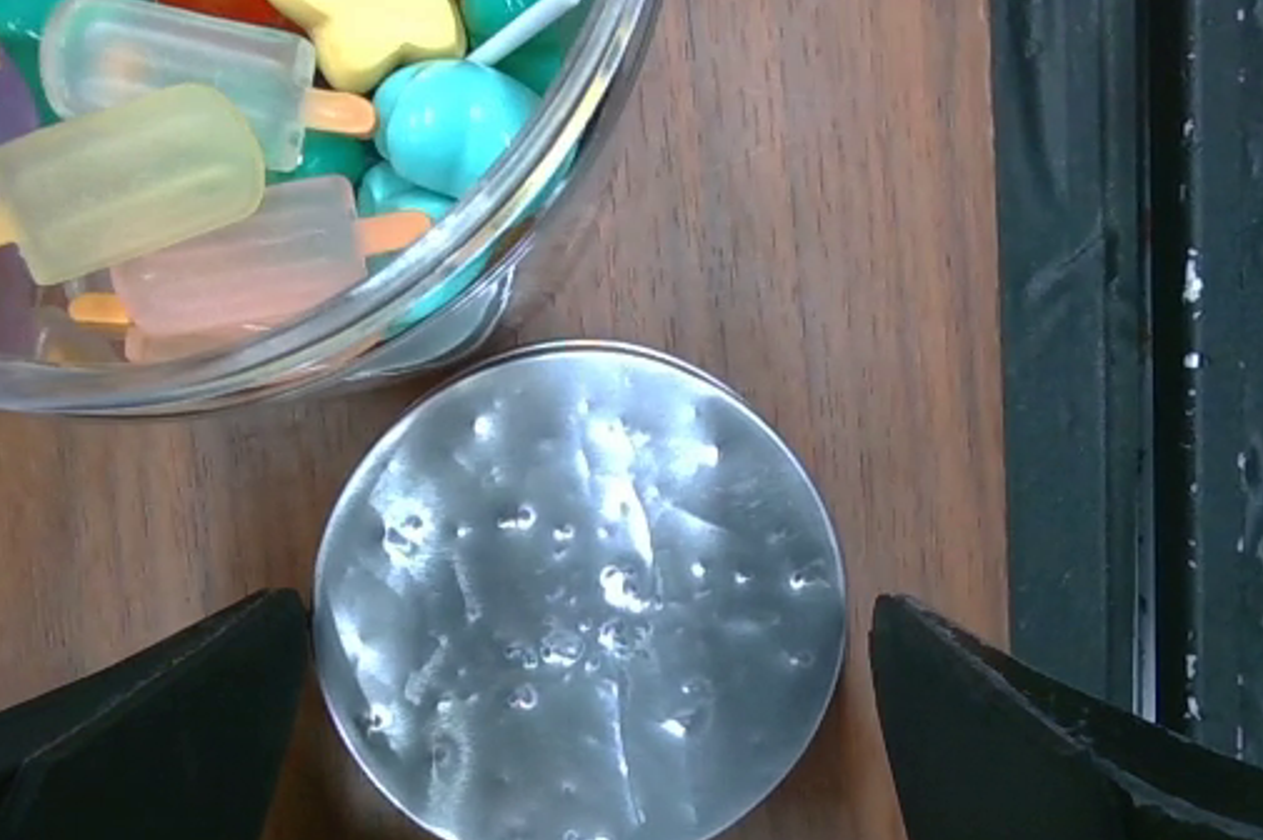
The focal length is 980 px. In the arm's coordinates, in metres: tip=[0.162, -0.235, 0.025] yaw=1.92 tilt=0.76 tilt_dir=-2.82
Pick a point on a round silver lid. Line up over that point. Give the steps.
Round silver lid: at (583, 606)
Going straight down, the gripper lands at: (587, 616)
Gap right in the picture ≈ -0.001 m
Gap up in the picture ≈ 0.004 m
Picture right, in the arm's axes = (cos(yaw), sin(yaw)) = (cos(1.92), sin(1.92)) = (-0.342, 0.940)
Picture up, in the arm's axes = (-sin(yaw), cos(yaw)) = (-0.940, -0.342)
Move = gap right * picture right + gap up * picture up = -0.001 * (-0.342, 0.940) + 0.004 * (-0.940, -0.342) = (-0.003, -0.002) m
New position = tip + move = (0.162, -0.235) + (-0.003, -0.002) = (0.159, -0.237) m
Length of the move = sqrt((-0.003)^2 + (-0.002)^2) = 0.004 m
Lined up before moving (within 0.02 m)? 0.004 < 0.02, so yes
